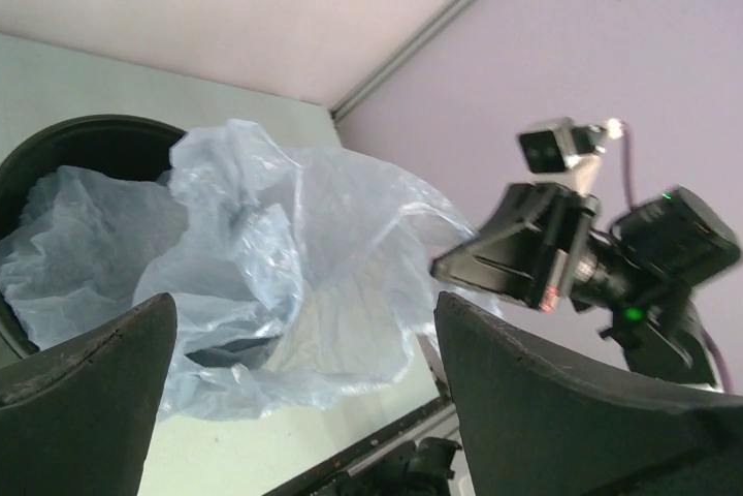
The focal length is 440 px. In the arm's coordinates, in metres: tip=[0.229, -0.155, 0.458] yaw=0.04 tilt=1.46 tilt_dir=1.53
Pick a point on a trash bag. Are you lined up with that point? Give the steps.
Trash bag: pixel (284, 237)
Where the gripper would land if lowered straight down: (37, 451)
Gap right in the picture ≈ 0.030 m
Gap up in the picture ≈ 0.070 m
Picture right, in the arm's axes = (cos(yaw), sin(yaw)) = (cos(0.04), sin(0.04)) = (0.999, 0.040)
Picture up, in the arm's axes = (-sin(yaw), cos(yaw)) = (-0.040, 0.999)
Move = gap right × picture right + gap up × picture up = 0.030 × (0.999, 0.040) + 0.070 × (-0.040, 0.999) = (0.027, 0.071) m
New position = tip + move = (0.229, -0.155) + (0.027, 0.071) = (0.256, -0.084) m
Length of the move = √(0.027² + 0.071²) = 0.076 m
Lined up (within 0.02 m)? 0.076 ≥ 0.02, so no
